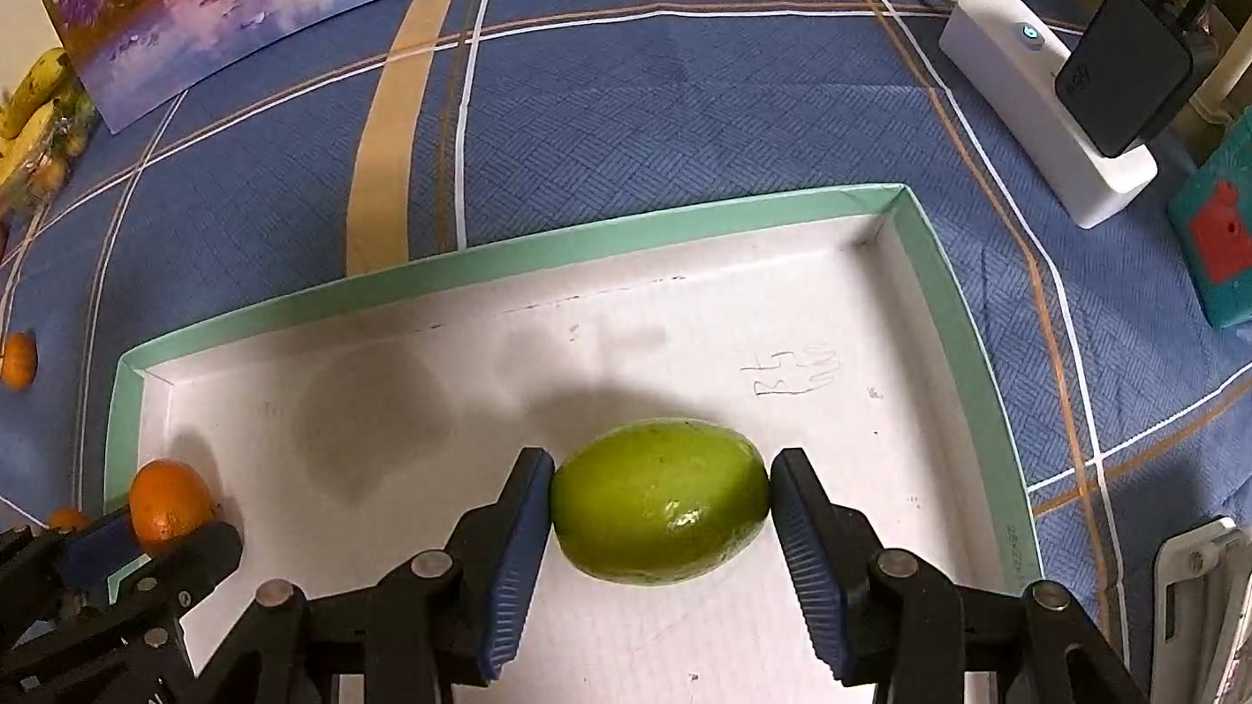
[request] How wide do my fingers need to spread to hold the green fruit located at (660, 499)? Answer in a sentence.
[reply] The estimated width of the green fruit located at (660, 499) is 4.6 centimeters.
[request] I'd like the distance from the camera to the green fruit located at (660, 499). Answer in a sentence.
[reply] The green fruit located at (660, 499) has a depth from the camera of 10.1 centimeters.
